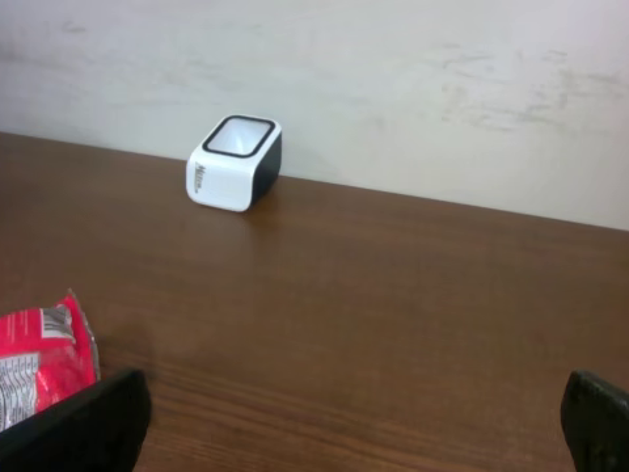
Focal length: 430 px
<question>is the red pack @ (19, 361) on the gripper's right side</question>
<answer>no</answer>
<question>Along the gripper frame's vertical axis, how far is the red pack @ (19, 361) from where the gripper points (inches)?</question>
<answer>Down by 3.9 in.</answer>
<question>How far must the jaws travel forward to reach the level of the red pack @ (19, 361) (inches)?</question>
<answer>Approx. 4.8 in.</answer>
